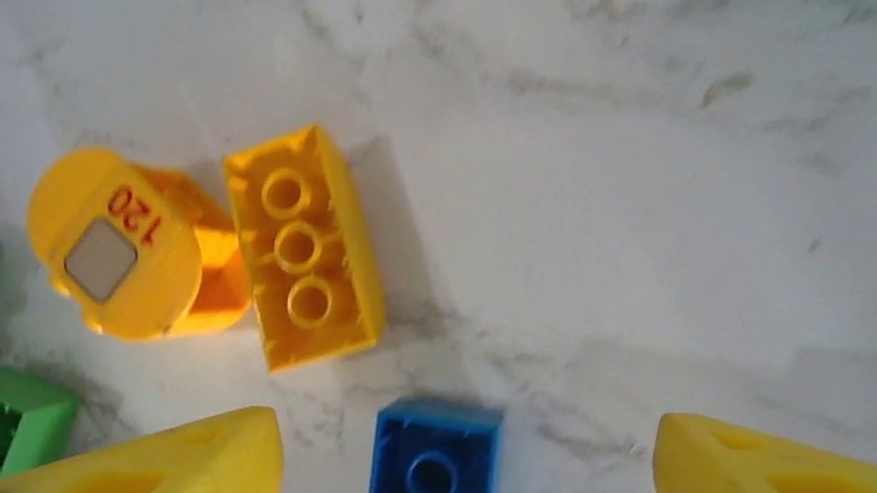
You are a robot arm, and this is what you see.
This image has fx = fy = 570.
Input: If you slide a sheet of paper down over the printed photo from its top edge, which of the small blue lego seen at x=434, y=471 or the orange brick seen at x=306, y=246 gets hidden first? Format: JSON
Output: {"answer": "the orange brick"}
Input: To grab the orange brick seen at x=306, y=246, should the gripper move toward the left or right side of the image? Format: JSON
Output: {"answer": "left"}
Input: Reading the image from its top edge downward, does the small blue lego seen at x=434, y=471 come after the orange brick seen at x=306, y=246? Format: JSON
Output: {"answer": "yes"}
